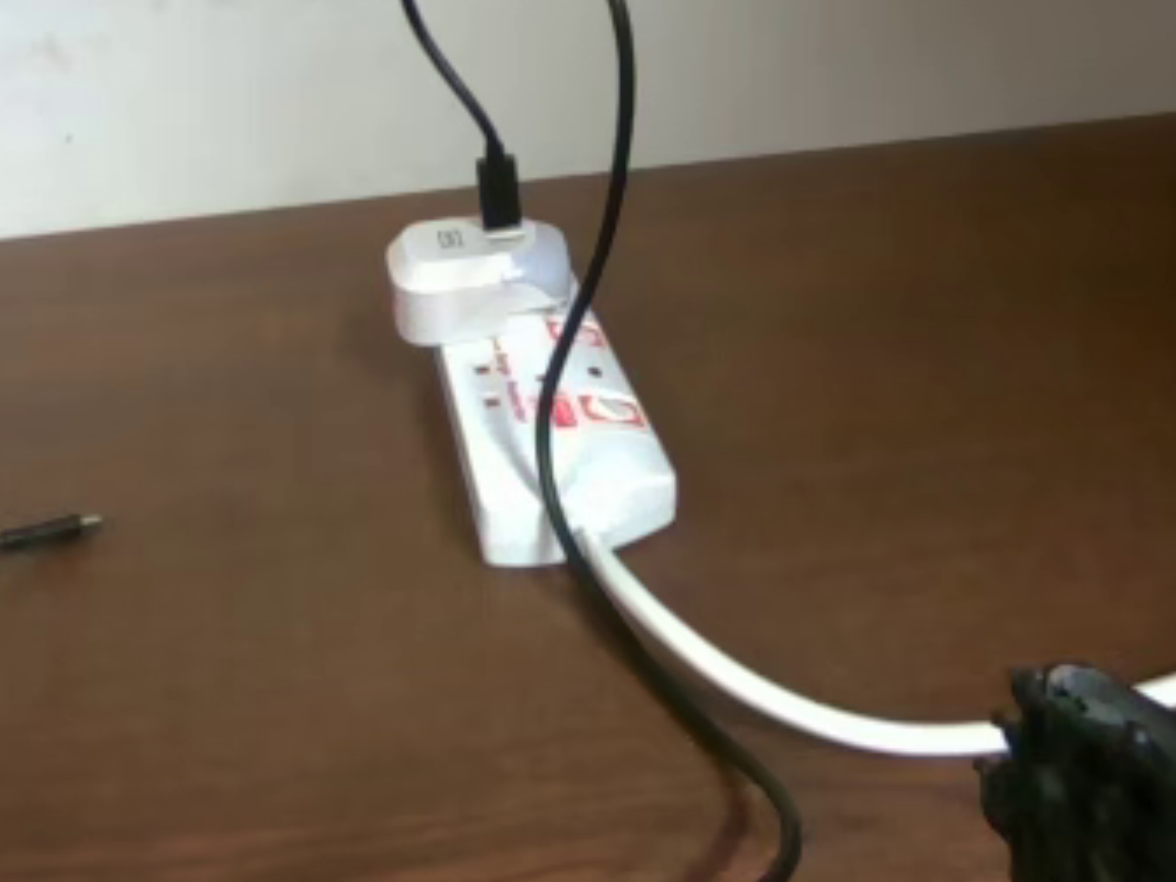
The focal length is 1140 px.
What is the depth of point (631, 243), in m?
0.564
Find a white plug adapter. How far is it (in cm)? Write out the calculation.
Location: (474, 274)
Endpoints: (394, 289), (567, 262)
Size in pixels = √((567 − 394)² + (289 − 262)²) = 175 px
Physical size ≈ 6.7 cm
Depth = focal length × physical size ÷ size in pixels = 1140 × 6.7 ÷ 175 = 43.6 cm
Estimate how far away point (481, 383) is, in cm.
40.9
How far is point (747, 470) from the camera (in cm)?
40.0
